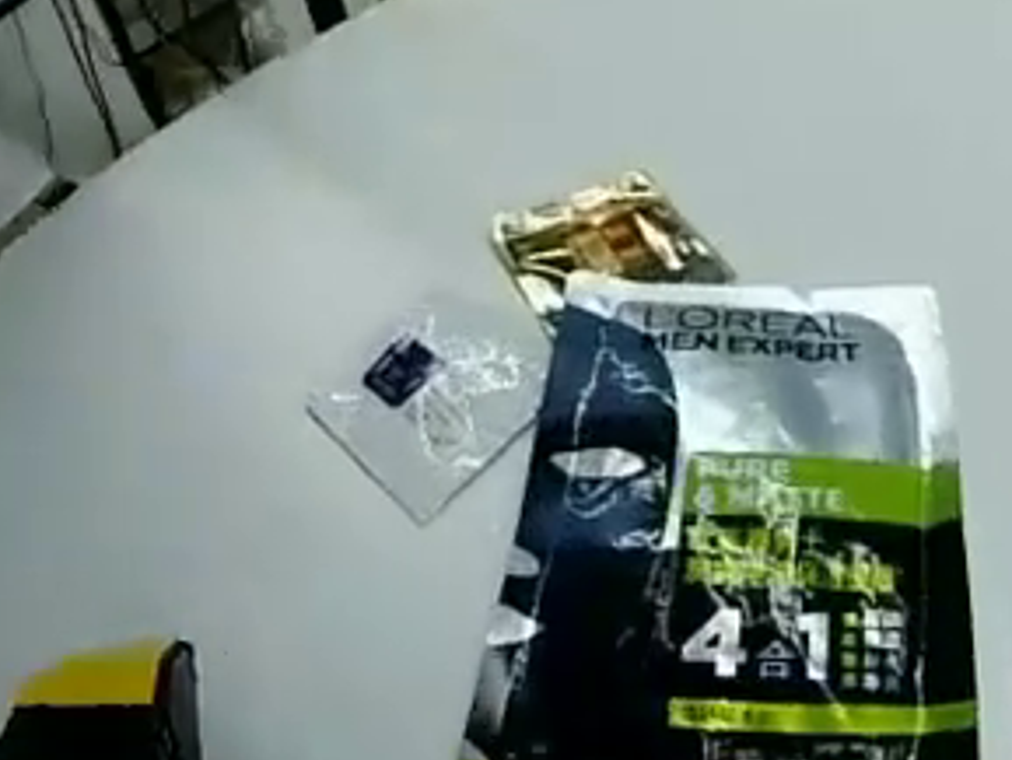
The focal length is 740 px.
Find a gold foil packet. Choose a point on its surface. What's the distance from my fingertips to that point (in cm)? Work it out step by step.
Where the fingertips would meet: at (667, 623), depth ≈ 12.8 cm
Gold foil packet: at (621, 229), depth ≈ 26.3 cm
Forward = object depth - fingertip depth = 26.3 - 12.8 = 13.5 cm
Right of the fingertips ≈ -0.6 cm
Down from the fingertips ≈ -8.8 cm
Total distance = sqrt(forward^2 + right^2 + down^2) = sqrt(13.5^2 + (-0.6)^2 + (-8.8)^2) = 16.1 cm
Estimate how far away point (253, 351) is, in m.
0.246
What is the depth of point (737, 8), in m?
0.380
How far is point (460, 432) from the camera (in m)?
0.213
